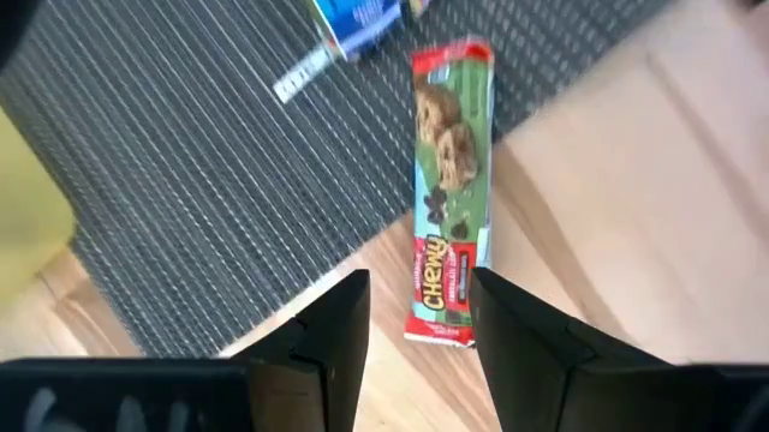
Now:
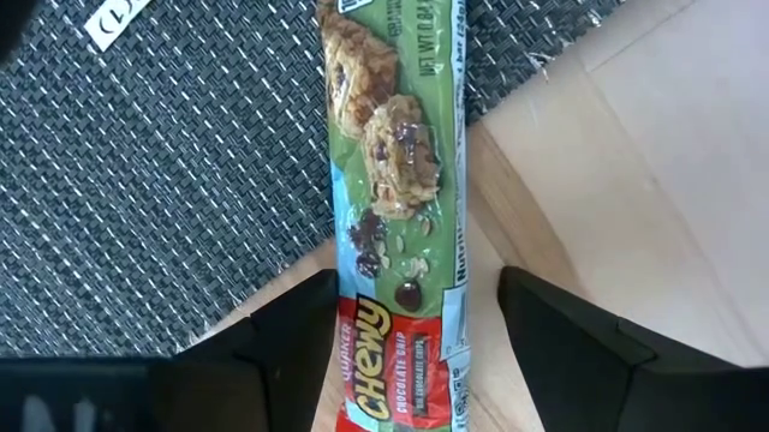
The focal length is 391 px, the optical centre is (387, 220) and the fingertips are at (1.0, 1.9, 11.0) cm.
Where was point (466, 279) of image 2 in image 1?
[492, 224]
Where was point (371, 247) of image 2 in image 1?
[438, 207]
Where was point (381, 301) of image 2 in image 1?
[442, 236]
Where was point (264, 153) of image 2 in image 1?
[375, 159]
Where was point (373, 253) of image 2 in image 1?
[438, 210]
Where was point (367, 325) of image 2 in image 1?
[432, 252]
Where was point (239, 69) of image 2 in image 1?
[363, 112]
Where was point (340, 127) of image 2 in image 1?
[424, 141]
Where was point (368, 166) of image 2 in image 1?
[438, 162]
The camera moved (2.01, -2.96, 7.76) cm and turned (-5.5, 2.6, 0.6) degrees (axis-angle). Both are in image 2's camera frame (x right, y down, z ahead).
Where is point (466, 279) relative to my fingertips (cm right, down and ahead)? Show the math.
Match in image 1: (492, 224)
Lens distortion: small
With the camera's turn undone = (492, 224) rotated by (5.5, -2.6, -0.6) degrees = (473, 186)
Shift in y = 186 - 279 = -93 px
Pixels from centre = 186 - 220 = -34 px
Depth = (focal length * move down - pixels from centre * move ahead) / shift = (391 * (-2.96) - (-34) * 7.76) / (-93) = (-1157.36 - (-263.84)) / (-93) = -893.52 / (-93) = 9.6 cm
Right of the camera = (x - centre x) * depth / focal length = (466 - 387) * 9.6 / 391 = 1.9 cm
Down from the camera = (y - centre y) * depth / focal length = (279 - 220) * 9.6 / 391 = 1.4 cm
Offset = (right, down, depth) - fingertips = (1.9, 1.4, 9.6) - (1.0, 1.9, 11.0) = (0.9, -0.5, -1.4) cm
Between the fingers? yes
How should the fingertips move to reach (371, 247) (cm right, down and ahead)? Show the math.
Match in image 1: (438, 207)
Lens distortion: small
With the camera's turn undone = (438, 207) rotated by (5.5, -2.6, -0.6) degrees = (420, 169)
Shift in y = 169 - 247 = -78 px
Pixels from centre = 169 - 220 = -51 px
Depth = (focal length * move down - pixels from centre * move ahead) / shift = (391 * (-2.96) - (-51) * 7.76) / (-78) = (-1157.36 - (-395.76)) / (-78) = -761.6 / (-78) = 9.8 cm
Right of the camera = (x - centre x) * depth / focal length = (371 - 387) * 9.8 / 391 = -0.4 cm
Down from the camera = (y - centre y) * depth / focal length = (247 - 220) * 9.8 / 391 = 0.7 cm
Offset = (right, down, depth) - fingertips = (-0.4, 0.7, 9.8) - (1.0, 1.9, 11.0) = (-1.4, -1.2, -1.2) cm
Between the fingers? maybe
